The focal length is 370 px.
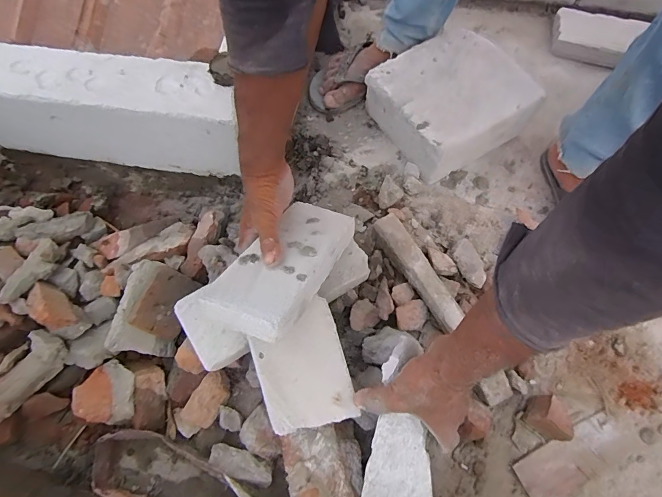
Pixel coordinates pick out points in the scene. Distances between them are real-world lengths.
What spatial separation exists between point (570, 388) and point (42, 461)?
73.6 centimetres

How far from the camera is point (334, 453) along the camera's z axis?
0.44 m

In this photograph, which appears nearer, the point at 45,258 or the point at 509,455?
the point at 509,455

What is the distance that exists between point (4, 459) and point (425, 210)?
0.71 m

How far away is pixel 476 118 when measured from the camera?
584 mm

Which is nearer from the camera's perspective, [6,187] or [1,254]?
[1,254]

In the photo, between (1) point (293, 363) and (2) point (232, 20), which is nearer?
(2) point (232, 20)

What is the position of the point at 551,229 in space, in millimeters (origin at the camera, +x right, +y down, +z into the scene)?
(150, -13, 260)

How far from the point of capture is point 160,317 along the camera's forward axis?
50.5cm

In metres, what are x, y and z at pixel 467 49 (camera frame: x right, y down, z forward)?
(0.227, -0.331, 0.637)

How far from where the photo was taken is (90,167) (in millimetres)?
678

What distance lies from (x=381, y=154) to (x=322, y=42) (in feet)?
1.06

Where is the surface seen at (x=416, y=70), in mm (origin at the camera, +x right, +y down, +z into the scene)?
(139, -291, 622)

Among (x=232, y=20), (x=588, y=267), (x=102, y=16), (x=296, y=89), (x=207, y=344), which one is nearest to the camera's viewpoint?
(x=588, y=267)

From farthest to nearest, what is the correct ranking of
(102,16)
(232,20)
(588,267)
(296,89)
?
(102,16), (296,89), (232,20), (588,267)

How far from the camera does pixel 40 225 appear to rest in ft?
1.86

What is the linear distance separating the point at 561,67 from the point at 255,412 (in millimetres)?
843

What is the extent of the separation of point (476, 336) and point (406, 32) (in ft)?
1.81

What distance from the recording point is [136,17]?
1190mm

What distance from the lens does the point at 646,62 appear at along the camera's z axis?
1.522ft

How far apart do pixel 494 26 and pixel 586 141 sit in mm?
402

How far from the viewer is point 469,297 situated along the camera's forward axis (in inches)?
21.96

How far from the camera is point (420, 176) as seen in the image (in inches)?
25.59
